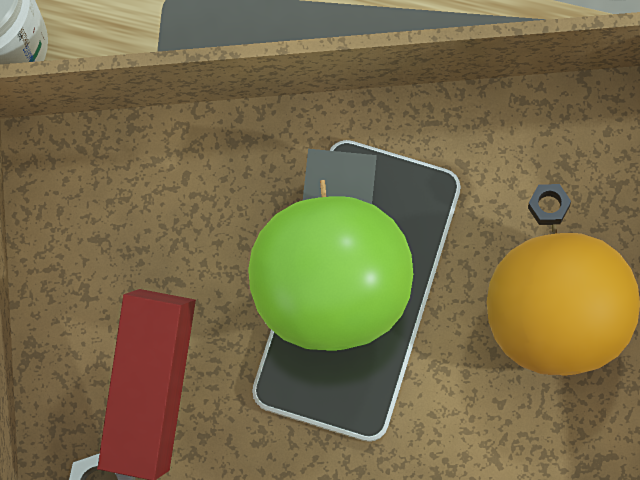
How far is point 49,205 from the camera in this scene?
111.1 centimetres

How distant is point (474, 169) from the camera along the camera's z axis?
111.4 cm

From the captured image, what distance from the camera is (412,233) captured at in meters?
1.098

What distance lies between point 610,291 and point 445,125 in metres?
0.153

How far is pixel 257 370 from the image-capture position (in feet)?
3.577

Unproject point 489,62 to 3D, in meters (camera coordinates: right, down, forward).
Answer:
(0.092, -0.096, 1.098)

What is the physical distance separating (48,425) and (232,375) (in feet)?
0.335

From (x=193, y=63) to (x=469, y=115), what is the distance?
0.164 meters

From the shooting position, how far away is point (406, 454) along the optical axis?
1.080m

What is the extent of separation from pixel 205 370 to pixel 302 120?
0.149m

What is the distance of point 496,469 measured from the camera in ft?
3.535

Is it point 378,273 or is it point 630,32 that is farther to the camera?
point 630,32

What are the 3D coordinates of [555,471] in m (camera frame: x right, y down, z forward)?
(0.125, 0.123, 1.077)

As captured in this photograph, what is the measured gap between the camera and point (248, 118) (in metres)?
1.122

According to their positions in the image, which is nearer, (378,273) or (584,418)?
(378,273)

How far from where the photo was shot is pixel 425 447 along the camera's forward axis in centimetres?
108.0

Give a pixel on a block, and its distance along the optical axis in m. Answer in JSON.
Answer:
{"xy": [146, 384], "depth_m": 1.026}
